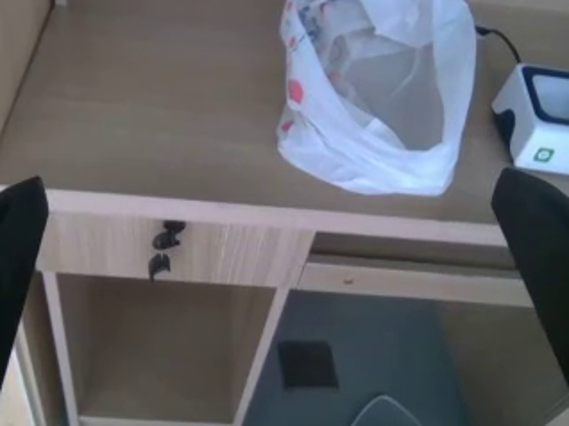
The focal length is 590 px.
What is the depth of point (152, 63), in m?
0.636
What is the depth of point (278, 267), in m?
0.603
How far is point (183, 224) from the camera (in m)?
0.543
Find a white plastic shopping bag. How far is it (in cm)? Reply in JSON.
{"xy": [374, 65], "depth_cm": 64.6}
